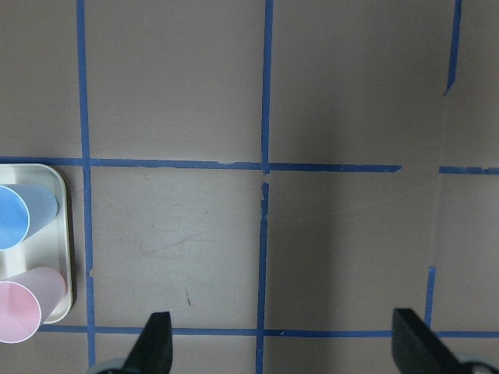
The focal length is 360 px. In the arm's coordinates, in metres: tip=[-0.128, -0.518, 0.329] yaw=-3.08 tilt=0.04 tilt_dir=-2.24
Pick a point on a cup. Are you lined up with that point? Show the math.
Cup: pixel (32, 294)
Where the gripper would land: (256, 209)
Offset right in the picture ≈ -0.264 m
Offset up in the picture ≈ -0.080 m
Picture right, in the arm's axes = (cos(yaw), sin(yaw)) = (cos(-3.08), sin(-3.08)) = (-0.998, -0.062)
Picture up, in the arm's axes = (-sin(yaw), cos(yaw)) = (0.062, -0.998)
Move = offset right × picture right + offset up × picture up = -0.264 × (-0.998, -0.062) + (-0.080) × (0.062, -0.998) = (0.259, 0.096) m
Goal = tip + move = (-0.128, -0.518) + (0.259, 0.096) = (0.131, -0.422) m
Length of the move = √(0.259² + 0.096²) = 0.276 m
Lined up (within 0.02 m)? 0.276 ≥ 0.02, so no
